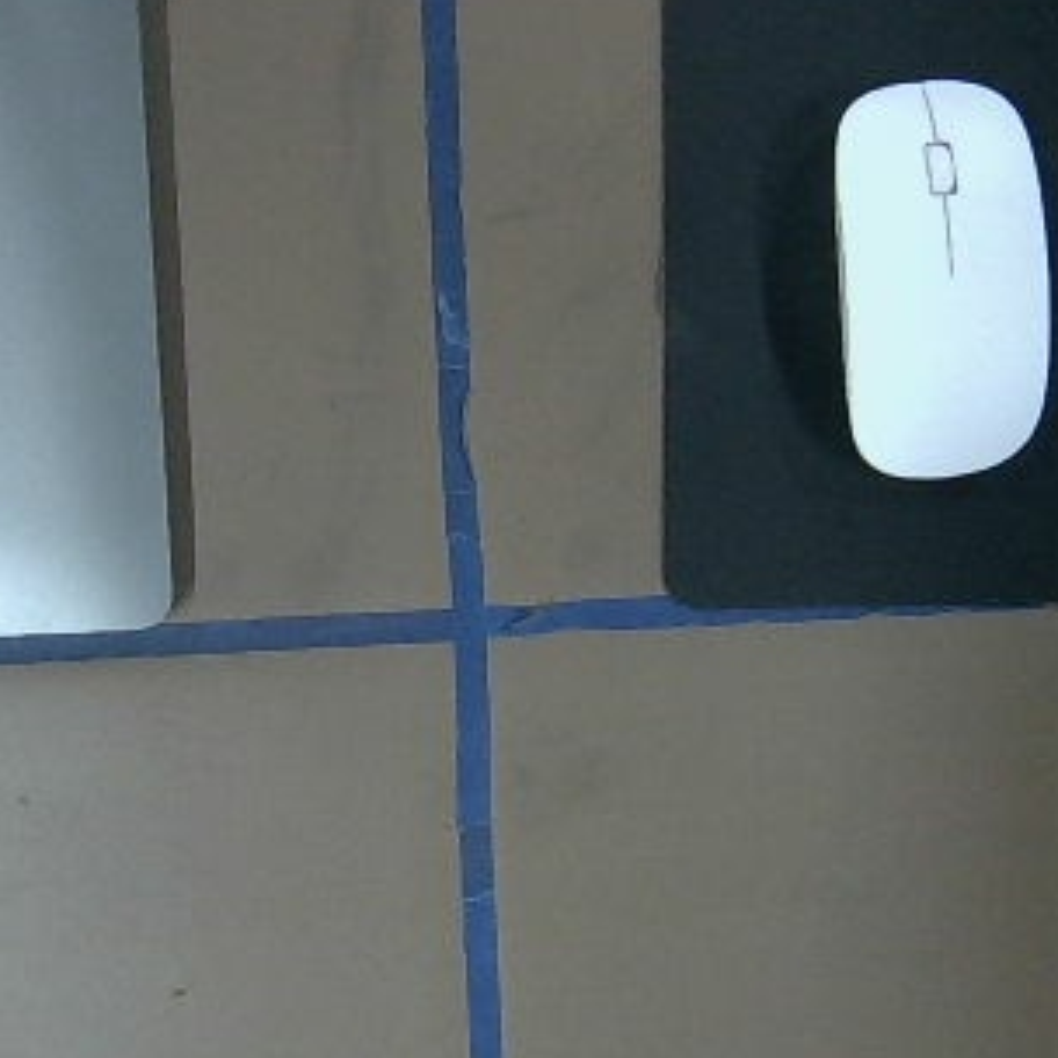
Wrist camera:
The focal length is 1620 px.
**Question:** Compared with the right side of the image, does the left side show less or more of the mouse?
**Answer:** less

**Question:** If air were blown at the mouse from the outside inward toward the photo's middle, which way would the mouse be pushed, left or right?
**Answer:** left

